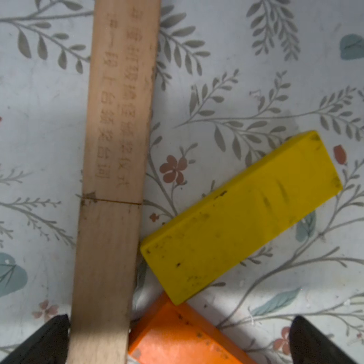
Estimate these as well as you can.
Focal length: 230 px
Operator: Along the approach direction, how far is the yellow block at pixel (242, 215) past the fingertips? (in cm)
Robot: 2.4
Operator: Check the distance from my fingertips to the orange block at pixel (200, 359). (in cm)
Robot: 2.2
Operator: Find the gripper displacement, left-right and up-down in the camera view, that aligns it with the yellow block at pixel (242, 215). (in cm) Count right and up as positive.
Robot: (+2.6, +3.8)
